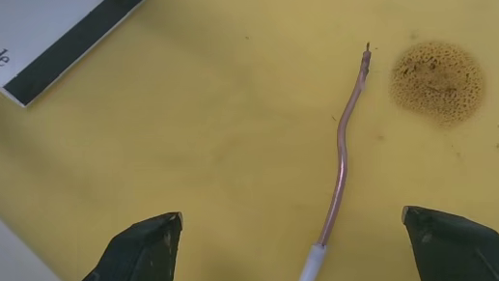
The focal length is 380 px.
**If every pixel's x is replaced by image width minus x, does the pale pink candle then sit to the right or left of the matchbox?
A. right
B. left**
B

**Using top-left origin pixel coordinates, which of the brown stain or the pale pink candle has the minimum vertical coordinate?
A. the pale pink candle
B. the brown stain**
B

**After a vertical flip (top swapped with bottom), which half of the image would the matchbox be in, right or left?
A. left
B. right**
A

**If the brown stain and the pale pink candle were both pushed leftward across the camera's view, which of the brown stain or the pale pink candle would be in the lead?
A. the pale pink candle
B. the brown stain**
A

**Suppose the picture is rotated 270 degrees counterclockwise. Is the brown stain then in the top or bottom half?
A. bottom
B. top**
A

